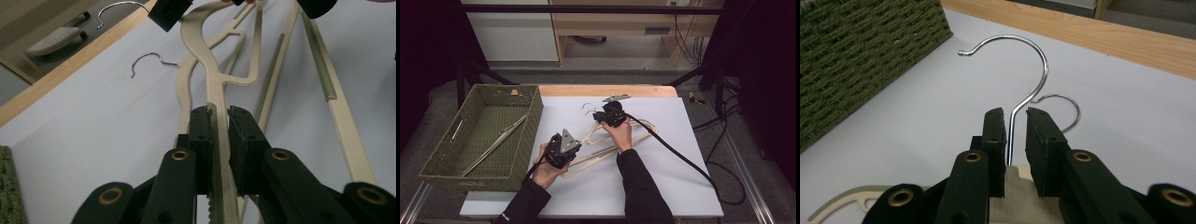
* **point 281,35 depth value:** 0.263 m
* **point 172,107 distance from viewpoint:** 0.245 m
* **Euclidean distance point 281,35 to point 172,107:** 0.171 m
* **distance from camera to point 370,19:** 0.244 m
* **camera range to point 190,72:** 0.269 m
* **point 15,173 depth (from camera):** 0.247 m
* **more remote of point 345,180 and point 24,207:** Point 24,207
